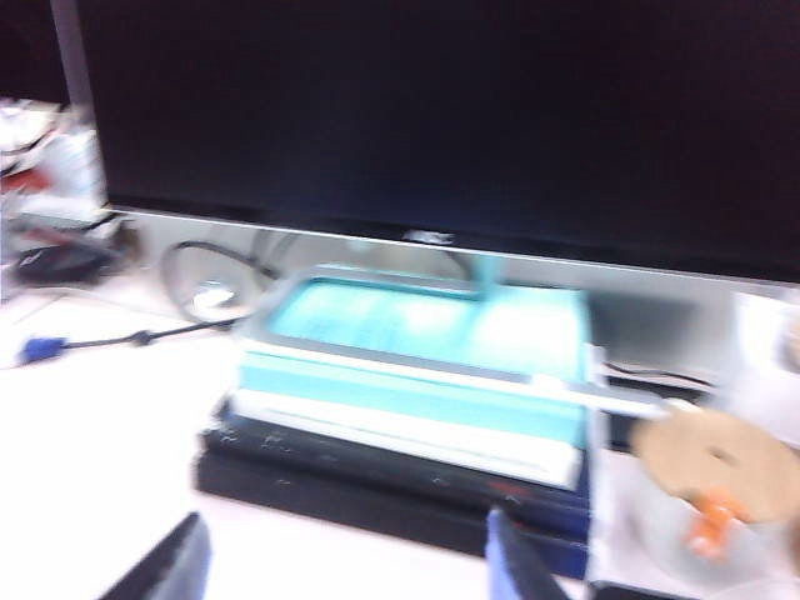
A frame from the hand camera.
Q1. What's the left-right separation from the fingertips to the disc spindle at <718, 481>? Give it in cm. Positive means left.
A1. -19.6

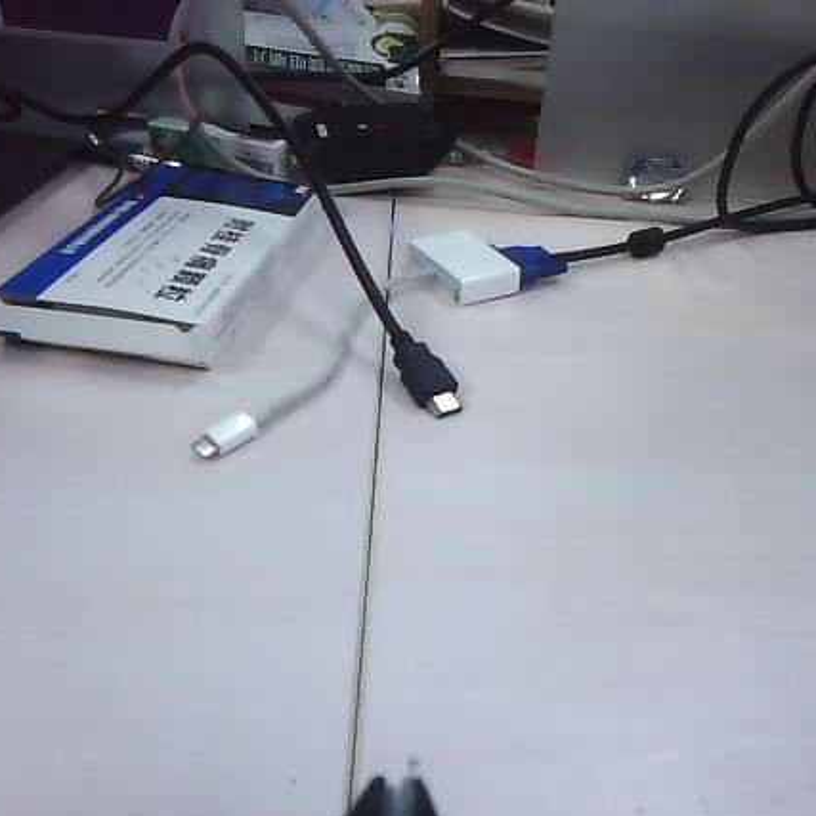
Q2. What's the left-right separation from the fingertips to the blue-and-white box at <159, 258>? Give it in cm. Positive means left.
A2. 15.2

